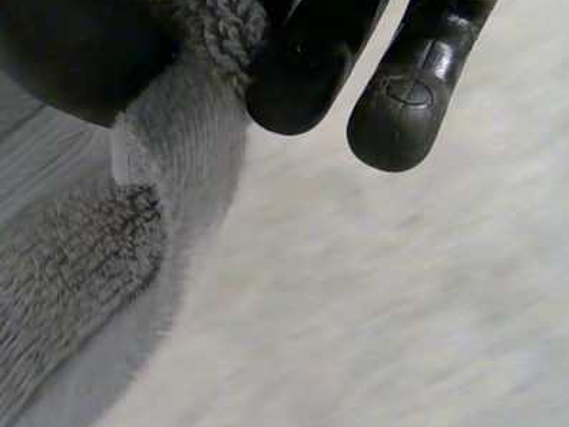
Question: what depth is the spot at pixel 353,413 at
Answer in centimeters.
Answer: 55.7 centimeters.

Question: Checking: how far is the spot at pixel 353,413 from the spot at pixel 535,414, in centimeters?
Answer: 17.4 centimeters.

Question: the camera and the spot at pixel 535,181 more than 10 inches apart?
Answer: Yes.

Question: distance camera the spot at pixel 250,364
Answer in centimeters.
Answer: 54.9 centimeters.

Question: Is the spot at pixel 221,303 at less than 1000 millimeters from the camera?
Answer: Yes.

